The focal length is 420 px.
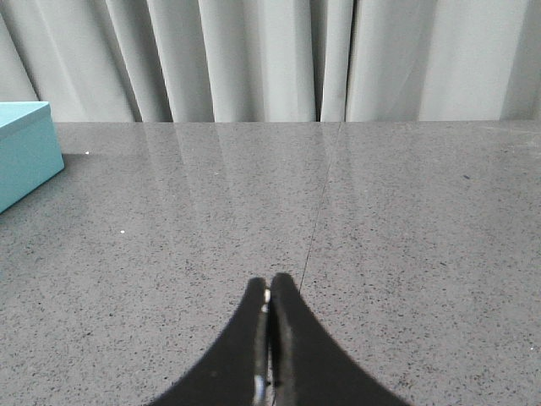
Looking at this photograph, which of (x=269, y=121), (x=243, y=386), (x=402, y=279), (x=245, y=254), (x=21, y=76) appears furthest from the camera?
(x=21, y=76)

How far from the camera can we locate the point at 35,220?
518 mm

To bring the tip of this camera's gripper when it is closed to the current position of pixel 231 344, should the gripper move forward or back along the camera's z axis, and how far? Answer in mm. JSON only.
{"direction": "back", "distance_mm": 38}

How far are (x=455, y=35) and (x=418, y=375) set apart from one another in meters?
0.506

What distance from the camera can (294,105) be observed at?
0.703m

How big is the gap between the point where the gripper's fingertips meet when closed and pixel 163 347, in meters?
0.246

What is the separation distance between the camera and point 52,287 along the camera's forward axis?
0.405 meters

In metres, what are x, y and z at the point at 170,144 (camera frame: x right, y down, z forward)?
(-0.161, -0.081, 0.689)

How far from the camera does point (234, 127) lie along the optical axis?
0.729 m

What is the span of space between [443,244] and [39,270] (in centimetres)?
40.4

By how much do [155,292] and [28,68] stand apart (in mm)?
655

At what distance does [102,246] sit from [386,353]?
31.2 centimetres

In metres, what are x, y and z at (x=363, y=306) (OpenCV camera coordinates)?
(0.079, 0.094, 0.345)

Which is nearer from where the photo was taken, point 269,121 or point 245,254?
point 245,254

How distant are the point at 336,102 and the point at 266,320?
63.1 cm

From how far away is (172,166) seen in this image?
0.616m

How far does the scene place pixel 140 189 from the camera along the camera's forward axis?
562 millimetres

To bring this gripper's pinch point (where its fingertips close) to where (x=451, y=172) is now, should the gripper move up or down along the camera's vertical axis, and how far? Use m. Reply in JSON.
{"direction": "up", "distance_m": 0.057}

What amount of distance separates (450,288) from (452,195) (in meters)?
0.156

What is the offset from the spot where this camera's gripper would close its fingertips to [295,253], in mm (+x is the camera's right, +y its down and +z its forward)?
(24, 28, 297)

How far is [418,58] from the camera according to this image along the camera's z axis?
0.643 meters

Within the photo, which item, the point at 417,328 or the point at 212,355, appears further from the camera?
the point at 417,328

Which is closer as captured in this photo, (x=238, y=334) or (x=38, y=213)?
(x=238, y=334)

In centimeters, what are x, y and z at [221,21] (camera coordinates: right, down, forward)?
(-7.5, -27.9, 68.0)

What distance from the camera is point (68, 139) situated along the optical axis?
0.753 meters

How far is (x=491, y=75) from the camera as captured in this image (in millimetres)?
617

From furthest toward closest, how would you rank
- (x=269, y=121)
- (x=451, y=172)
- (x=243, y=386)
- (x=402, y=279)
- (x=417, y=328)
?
(x=269, y=121), (x=451, y=172), (x=402, y=279), (x=417, y=328), (x=243, y=386)
